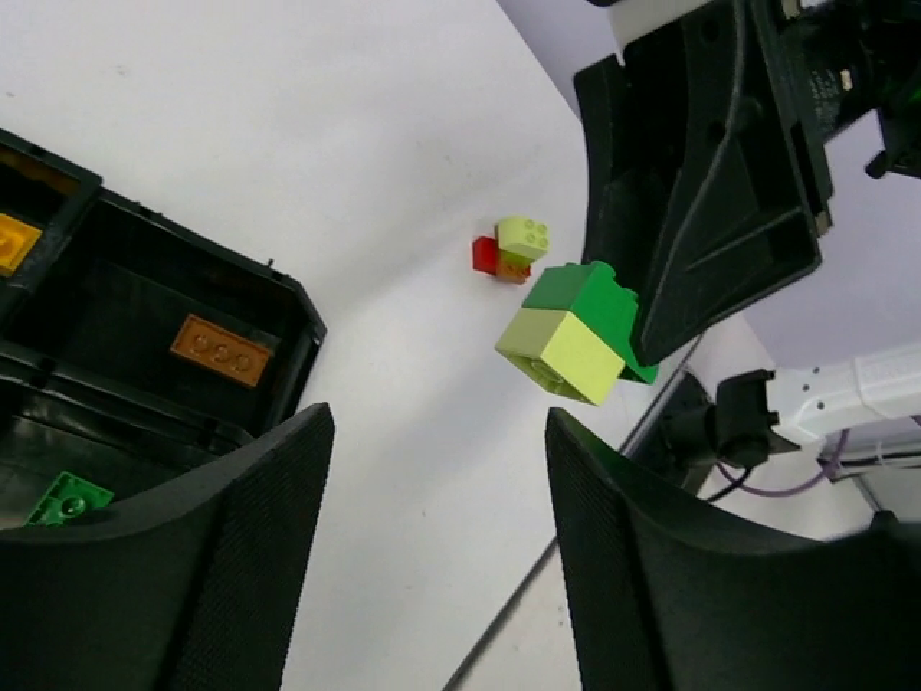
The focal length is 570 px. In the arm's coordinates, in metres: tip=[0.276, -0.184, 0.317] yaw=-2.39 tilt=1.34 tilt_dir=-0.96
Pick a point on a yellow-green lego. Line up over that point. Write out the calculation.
Yellow-green lego: pixel (549, 344)
Going straight down, the gripper lands at: (223, 526)
Offset right in the image ≈ 0.041 m
Offset up in the image ≈ 0.033 m
Image right, in the arm's axes = (cos(yaw), sin(yaw)) = (cos(-2.39), sin(-2.39)) = (-0.731, -0.683)
Image up, in the arm's axes = (-sin(yaw), cos(yaw)) = (0.683, -0.731)
Move = offset right × image right + offset up × image up = 0.041 × (-0.731, -0.683) + 0.033 × (0.683, -0.731) = (-0.007, -0.052) m
New position = tip + move = (0.276, -0.184) + (-0.007, -0.052) = (0.269, -0.236) m
Length of the move = √((-0.007)² + (-0.052)²) = 0.052 m
Lined up before moving (within 0.02 m)? 0.052 ≥ 0.02, so no
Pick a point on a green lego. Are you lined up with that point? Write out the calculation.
Green lego: pixel (580, 288)
Going straight down, the gripper lands at: (223, 526)
Offset right in the image ≈ 0.049 m
Offset up in the image ≈ 0.051 m
Image right, in the arm's axes = (cos(yaw), sin(yaw)) = (cos(-2.39), sin(-2.39)) = (-0.731, -0.683)
Image up, in the arm's axes = (-sin(yaw), cos(yaw)) = (0.683, -0.731)
Move = offset right × image right + offset up × image up = 0.049 × (-0.731, -0.683) + 0.051 × (0.683, -0.731) = (-0.001, -0.071) m
New position = tip + move = (0.276, -0.184) + (-0.001, -0.071) = (0.275, -0.255) m
Length of the move = √((-0.001)² + (-0.071)²) = 0.071 m
Lined up (within 0.02 m)? 0.071 ≥ 0.02, so no
